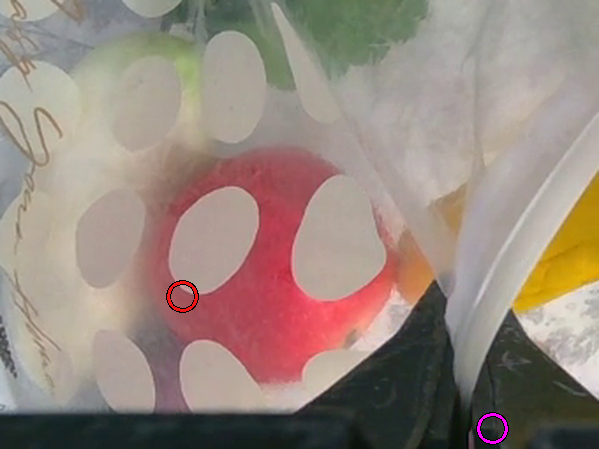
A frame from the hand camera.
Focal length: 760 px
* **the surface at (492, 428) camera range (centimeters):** 8
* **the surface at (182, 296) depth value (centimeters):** 24
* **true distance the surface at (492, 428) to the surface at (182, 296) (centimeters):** 18
